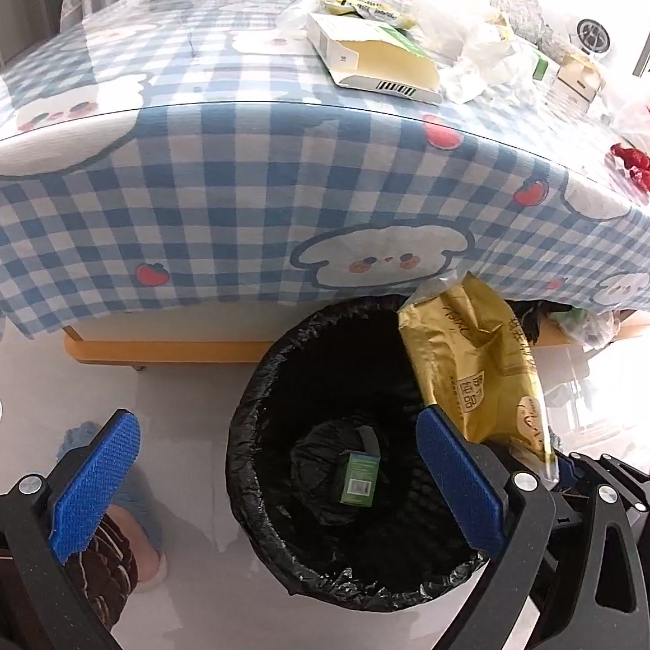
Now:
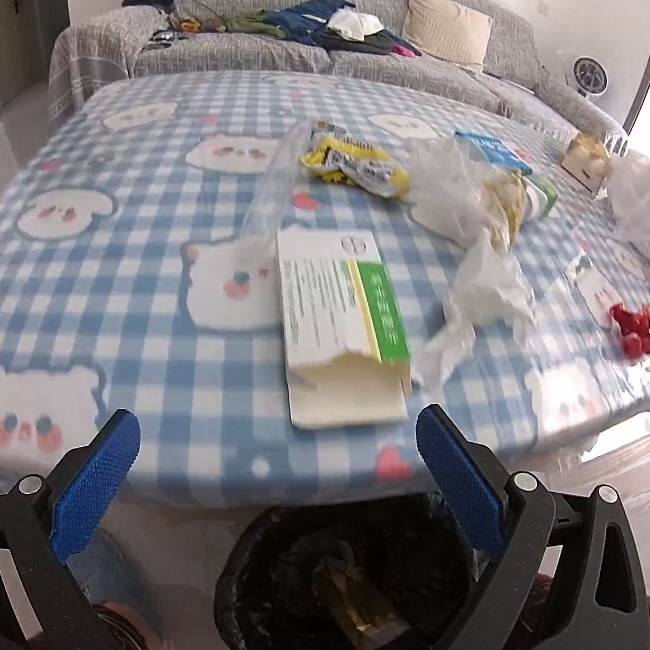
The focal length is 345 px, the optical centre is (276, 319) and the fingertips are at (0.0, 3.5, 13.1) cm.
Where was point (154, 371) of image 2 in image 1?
[202, 67]
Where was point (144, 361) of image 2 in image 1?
[193, 65]
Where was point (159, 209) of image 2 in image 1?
[200, 23]
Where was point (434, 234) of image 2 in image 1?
[439, 54]
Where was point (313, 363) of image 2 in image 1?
[352, 40]
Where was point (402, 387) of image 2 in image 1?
[433, 77]
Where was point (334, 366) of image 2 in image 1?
[371, 48]
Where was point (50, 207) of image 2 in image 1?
[94, 36]
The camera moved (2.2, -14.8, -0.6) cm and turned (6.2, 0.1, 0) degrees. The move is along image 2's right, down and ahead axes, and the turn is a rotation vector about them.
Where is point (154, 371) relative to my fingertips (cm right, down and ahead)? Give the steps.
In image 1: (202, 67)
Lens distortion: too large to triangulate
Depth ~ 16.9 cm
Right of the camera ~ -6.3 cm
Down from the camera ~ 2.7 cm
Offset = (right, down, depth) - fingertips = (-6.3, 2.7, 16.9) - (0.0, 3.5, 13.1) = (-6.3, -0.8, 3.8) cm
Would closing now pinch that exact spot? no
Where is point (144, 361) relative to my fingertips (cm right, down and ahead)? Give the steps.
In image 1: (193, 65)
Lens distortion: too large to triangulate
Depth ~ 17.2 cm
Right of the camera ~ -6.9 cm
Down from the camera ~ 2.2 cm
Offset = (right, down, depth) - fingertips = (-6.9, 2.2, 17.2) - (0.0, 3.5, 13.1) = (-6.9, -1.3, 4.1) cm
Would closing now pinch that exact spot? no
